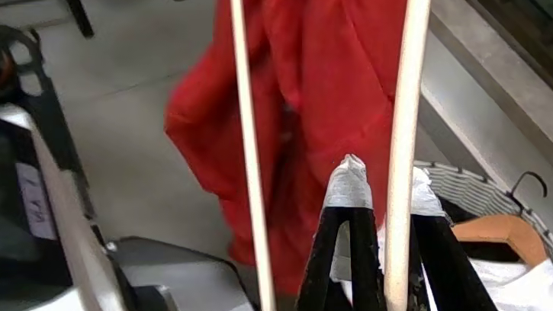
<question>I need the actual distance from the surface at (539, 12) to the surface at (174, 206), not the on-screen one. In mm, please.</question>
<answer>821 millimetres</answer>
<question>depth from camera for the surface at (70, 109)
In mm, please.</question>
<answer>1257 millimetres</answer>
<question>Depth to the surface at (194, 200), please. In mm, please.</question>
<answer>1091 millimetres</answer>
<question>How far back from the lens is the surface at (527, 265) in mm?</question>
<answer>603 millimetres</answer>
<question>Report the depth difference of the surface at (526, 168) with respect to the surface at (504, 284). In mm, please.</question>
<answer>340 millimetres</answer>
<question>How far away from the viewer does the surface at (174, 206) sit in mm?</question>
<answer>1077 millimetres</answer>
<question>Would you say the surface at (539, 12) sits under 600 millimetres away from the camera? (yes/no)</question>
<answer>No</answer>
